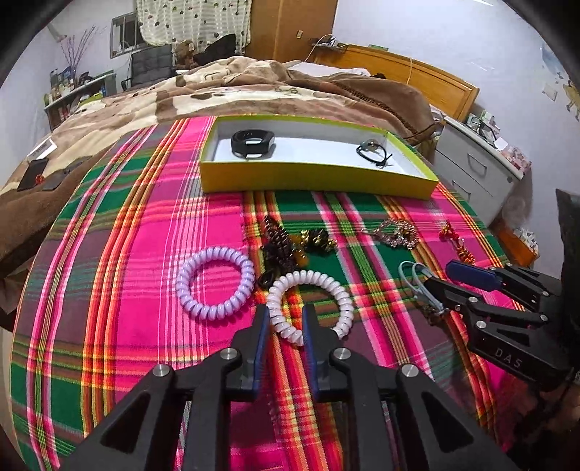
1. From where this photo was taken, how far away is point (x=454, y=165)?
Around 68.3 centimetres.
2. What's the 3D distance point (x=274, y=294) to point (x=316, y=429)?
Around 8.6 centimetres.
3. In this image, which is closer: point (x=195, y=408) or point (x=316, y=429)?
Point (x=195, y=408).
4. In this picture, how far from the camera is point (x=330, y=136)?
Around 31.0 centimetres.
5. distance camera point (x=274, y=294)
Around 13.7 centimetres.
6. Depth reading at point (x=110, y=346)?
Around 10.1 centimetres.
7. Camera distance of point (x=235, y=312)?
Around 13.3 centimetres.
